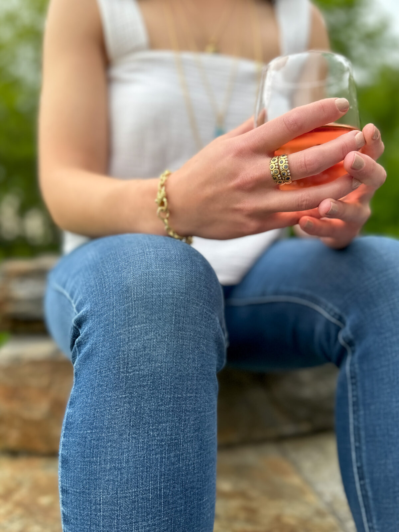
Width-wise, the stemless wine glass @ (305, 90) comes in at 3.3 in.
